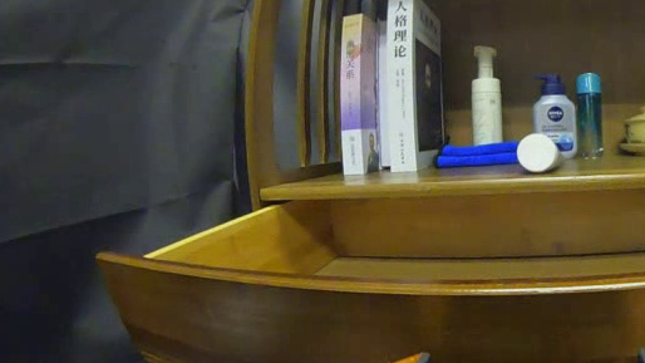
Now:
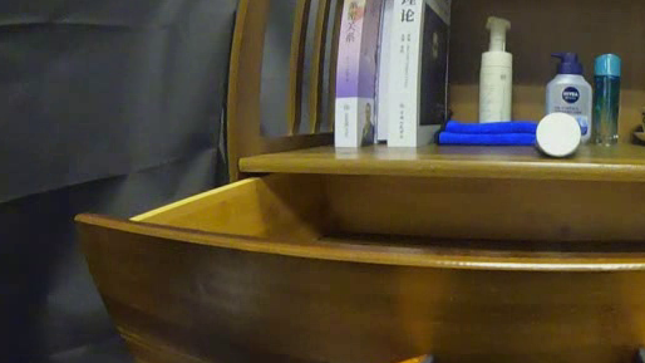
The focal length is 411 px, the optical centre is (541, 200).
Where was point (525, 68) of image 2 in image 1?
[513, 91]
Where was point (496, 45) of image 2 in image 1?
[484, 72]
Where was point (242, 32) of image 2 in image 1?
[252, 72]
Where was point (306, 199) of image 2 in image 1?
[319, 225]
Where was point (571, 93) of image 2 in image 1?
[556, 112]
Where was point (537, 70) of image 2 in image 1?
[524, 92]
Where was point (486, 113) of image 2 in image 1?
[479, 136]
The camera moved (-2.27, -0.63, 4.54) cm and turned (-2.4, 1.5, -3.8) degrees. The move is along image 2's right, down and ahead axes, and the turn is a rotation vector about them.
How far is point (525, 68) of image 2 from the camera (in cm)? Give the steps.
In image 1: (513, 91)
Lens distortion: too large to triangulate
Estimated depth ≈ 62.6 cm
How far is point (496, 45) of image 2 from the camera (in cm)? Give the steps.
In image 1: (484, 72)
Lens distortion: too large to triangulate
Estimated depth ≈ 53.0 cm
